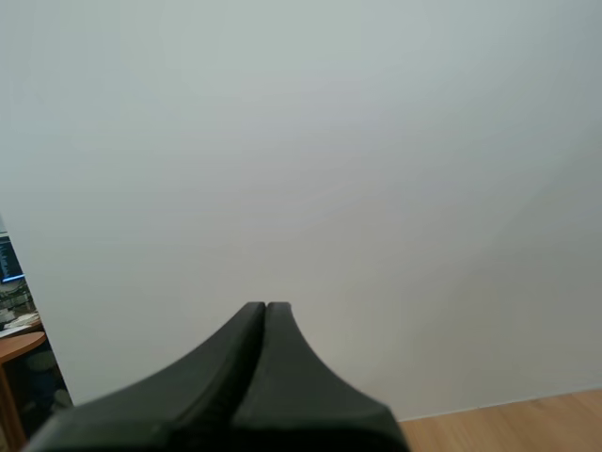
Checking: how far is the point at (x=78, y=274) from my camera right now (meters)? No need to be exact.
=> 0.53 m
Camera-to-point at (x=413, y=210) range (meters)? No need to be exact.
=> 0.48 m
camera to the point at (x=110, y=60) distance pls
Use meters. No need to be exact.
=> 0.47 m
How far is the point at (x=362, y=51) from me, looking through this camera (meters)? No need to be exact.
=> 0.46 m
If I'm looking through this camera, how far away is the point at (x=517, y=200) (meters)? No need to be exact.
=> 0.47 m
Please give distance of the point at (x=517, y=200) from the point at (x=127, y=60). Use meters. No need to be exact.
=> 0.53 m
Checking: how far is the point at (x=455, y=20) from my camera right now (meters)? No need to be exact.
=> 0.44 m
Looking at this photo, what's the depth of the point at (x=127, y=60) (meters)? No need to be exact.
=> 0.47 m
